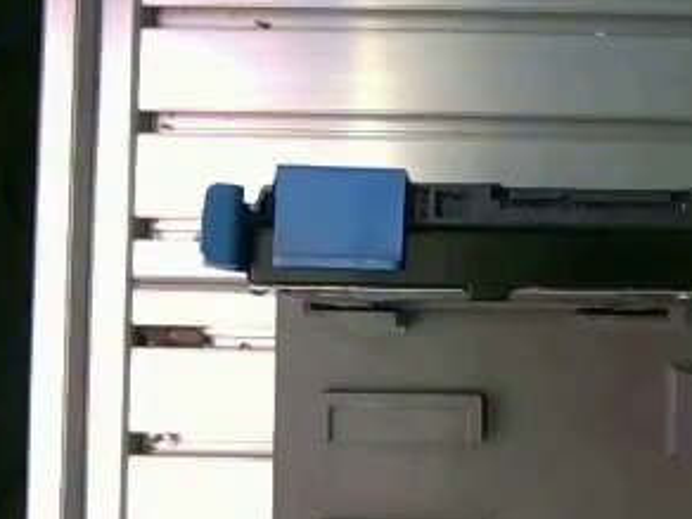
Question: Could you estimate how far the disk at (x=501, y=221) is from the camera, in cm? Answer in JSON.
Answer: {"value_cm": 19.2}

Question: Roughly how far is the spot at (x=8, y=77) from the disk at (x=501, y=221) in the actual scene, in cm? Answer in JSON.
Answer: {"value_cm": 118.7}

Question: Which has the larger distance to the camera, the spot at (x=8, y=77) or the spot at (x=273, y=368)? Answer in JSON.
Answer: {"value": "spot at (x=8, y=77)"}

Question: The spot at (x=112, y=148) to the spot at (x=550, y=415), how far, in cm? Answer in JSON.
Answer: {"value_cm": 19.0}

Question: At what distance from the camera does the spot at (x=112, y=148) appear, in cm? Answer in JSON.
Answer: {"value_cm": 36.9}

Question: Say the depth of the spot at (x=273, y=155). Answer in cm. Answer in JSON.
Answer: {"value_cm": 36.0}

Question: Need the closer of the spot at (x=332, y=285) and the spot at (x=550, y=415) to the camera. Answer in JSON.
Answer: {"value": "spot at (x=332, y=285)"}

